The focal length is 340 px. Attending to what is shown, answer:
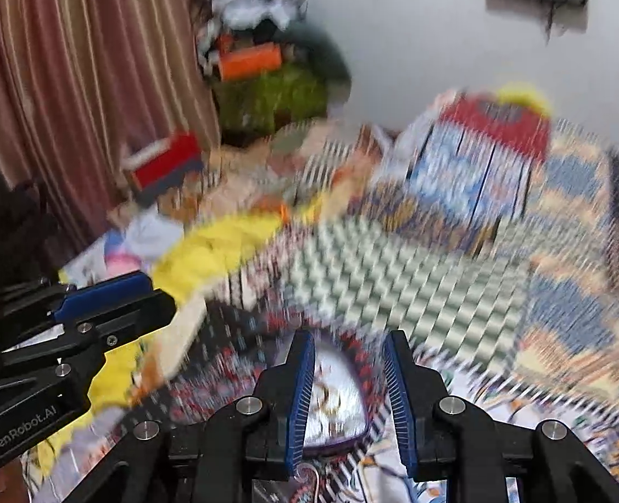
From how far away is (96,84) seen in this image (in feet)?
4.107

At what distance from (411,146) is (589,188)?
36.6 cm

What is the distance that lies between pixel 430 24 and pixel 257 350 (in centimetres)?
146.4

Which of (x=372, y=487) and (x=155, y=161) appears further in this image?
(x=155, y=161)

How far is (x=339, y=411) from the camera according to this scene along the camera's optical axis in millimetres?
236

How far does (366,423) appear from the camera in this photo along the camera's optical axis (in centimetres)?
22.2

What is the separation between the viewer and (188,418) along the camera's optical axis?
0.264 meters

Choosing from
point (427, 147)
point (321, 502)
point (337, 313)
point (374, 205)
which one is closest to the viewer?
point (321, 502)

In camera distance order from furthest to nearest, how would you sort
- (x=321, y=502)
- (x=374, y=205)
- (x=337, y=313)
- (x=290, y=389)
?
(x=374, y=205) → (x=337, y=313) → (x=321, y=502) → (x=290, y=389)

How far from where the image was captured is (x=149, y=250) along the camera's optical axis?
0.729 metres

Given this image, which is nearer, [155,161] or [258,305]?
[258,305]

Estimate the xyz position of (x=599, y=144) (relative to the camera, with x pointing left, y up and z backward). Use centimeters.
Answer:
(-62.3, 24.3, -51.0)

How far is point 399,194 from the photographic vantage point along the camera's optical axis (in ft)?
1.760

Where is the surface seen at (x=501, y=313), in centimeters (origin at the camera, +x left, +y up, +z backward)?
(-17.6, -5.8, -27.3)

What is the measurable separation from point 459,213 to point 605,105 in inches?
42.44

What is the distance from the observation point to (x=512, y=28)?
93.6 centimetres

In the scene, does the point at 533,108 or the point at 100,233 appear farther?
the point at 100,233

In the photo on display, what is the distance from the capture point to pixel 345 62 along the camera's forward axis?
150.4 cm

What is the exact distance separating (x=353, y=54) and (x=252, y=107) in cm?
57.0

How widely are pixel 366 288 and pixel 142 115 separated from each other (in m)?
1.689

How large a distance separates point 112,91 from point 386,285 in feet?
5.600

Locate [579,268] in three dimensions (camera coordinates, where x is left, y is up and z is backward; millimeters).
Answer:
(-350, -20, -339)

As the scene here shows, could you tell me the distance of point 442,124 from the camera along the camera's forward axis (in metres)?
0.608
